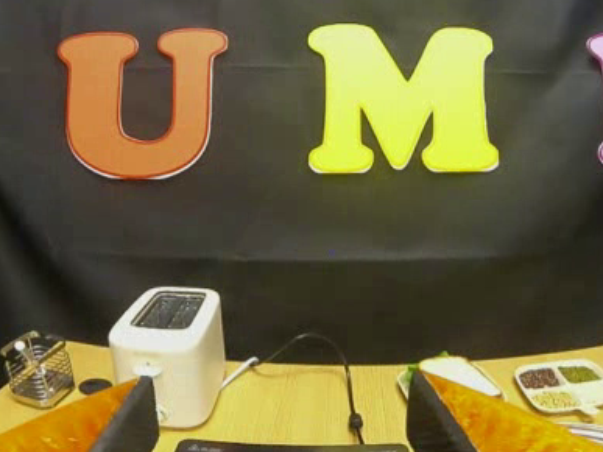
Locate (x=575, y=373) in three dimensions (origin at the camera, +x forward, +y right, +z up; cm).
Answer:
(69.1, 44.1, -28.5)

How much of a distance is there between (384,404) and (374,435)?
8.6 centimetres

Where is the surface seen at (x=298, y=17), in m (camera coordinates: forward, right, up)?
(0.807, -0.004, 0.415)

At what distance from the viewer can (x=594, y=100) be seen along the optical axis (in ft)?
2.70

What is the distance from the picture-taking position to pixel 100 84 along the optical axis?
81.7 centimetres

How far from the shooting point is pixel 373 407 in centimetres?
69.5

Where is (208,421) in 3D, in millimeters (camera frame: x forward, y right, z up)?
(647, -129, -317)

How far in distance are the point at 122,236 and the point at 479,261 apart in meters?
0.66

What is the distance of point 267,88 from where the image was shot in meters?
0.83

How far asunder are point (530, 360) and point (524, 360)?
0.01m

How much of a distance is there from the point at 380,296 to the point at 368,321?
0.192 ft

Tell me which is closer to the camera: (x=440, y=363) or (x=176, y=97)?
(x=440, y=363)

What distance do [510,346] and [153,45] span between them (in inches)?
37.39

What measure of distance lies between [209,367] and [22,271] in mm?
491

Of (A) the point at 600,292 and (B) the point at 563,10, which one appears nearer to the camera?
(B) the point at 563,10

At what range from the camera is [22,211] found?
0.85 m

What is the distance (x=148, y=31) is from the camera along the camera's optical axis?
807 mm

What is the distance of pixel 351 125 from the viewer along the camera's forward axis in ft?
2.78

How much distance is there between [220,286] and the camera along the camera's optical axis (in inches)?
34.82

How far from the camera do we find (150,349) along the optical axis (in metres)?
0.57
